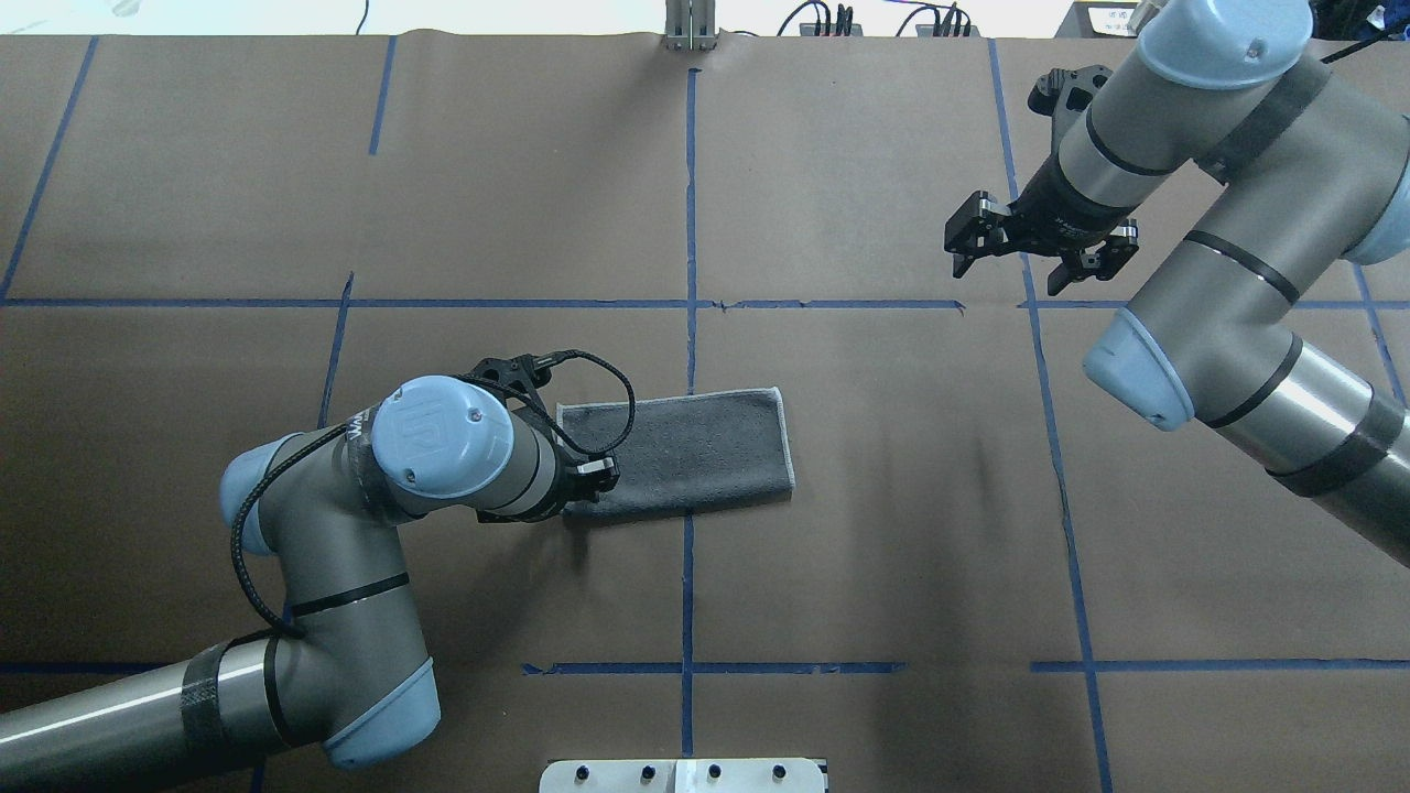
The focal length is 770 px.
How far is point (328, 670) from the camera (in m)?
0.487
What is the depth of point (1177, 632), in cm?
77.1
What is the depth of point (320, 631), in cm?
49.1
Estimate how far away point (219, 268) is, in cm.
90.4
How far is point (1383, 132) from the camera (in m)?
0.430
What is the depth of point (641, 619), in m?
0.769
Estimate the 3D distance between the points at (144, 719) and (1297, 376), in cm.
72.1
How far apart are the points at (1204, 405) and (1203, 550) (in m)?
0.403
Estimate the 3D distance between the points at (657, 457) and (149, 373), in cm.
57.7
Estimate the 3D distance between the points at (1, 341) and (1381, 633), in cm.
150.3
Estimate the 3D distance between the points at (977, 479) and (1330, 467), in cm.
37.7
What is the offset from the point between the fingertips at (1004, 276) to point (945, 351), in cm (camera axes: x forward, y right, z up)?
14.9, -1.0, -6.3
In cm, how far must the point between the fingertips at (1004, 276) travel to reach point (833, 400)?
22.2
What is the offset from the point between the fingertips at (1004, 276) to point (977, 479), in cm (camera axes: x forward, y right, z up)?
9.3, 0.7, -20.3
